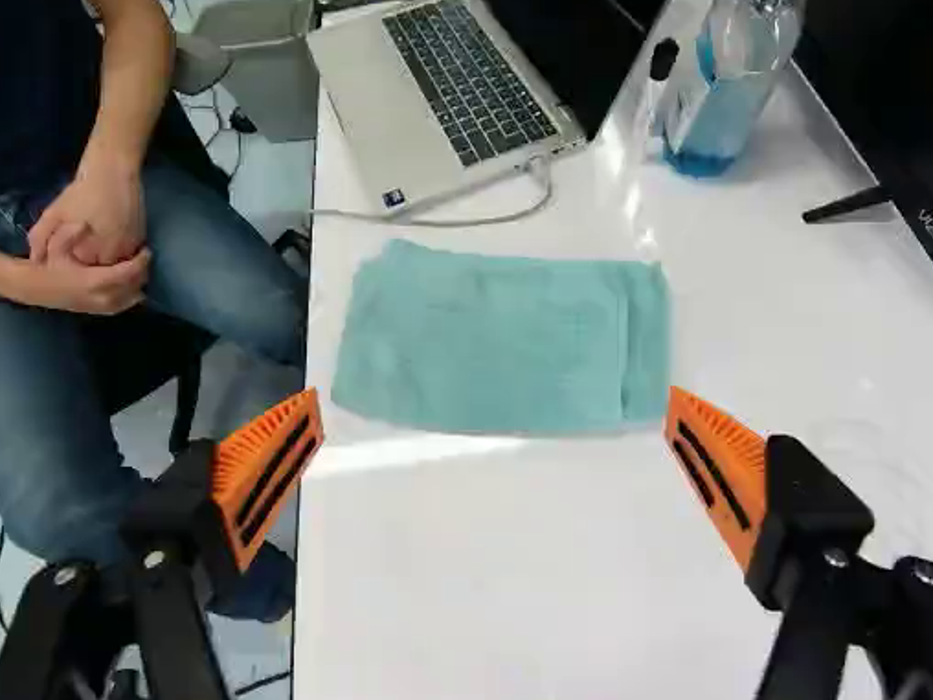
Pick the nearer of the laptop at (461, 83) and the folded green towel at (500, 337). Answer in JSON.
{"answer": "folded green towel"}
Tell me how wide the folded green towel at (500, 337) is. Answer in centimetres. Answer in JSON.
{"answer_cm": 13.8}
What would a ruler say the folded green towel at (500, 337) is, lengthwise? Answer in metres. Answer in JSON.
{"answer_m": 0.239}
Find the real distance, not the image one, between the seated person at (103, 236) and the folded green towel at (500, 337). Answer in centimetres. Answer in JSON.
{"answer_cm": 52.7}
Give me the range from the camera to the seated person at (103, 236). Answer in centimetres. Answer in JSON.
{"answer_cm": 52.6}
